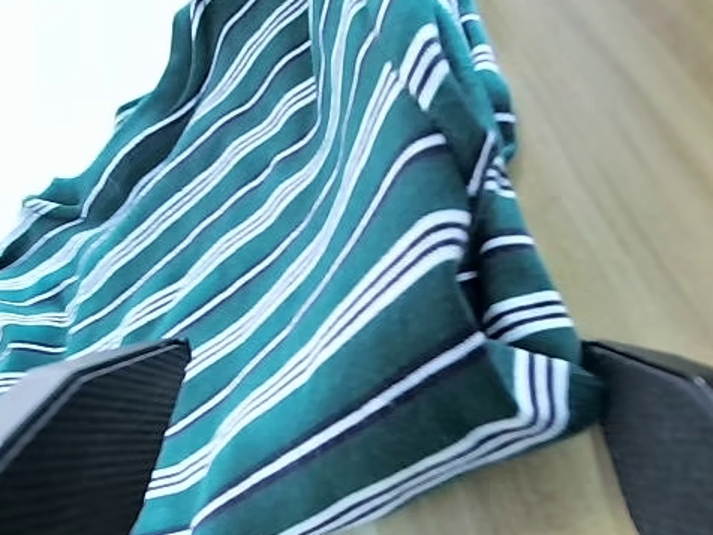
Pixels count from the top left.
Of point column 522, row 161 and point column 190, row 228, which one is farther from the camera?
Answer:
point column 190, row 228
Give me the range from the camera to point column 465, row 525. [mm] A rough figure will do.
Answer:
99 millimetres
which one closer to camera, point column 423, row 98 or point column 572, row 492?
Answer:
point column 572, row 492
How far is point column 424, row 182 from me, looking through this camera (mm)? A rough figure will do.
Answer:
102 millimetres
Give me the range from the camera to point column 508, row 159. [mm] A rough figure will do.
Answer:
117 millimetres
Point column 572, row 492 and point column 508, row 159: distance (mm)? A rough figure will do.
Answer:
79 millimetres
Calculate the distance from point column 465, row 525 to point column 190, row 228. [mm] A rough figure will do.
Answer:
165 millimetres
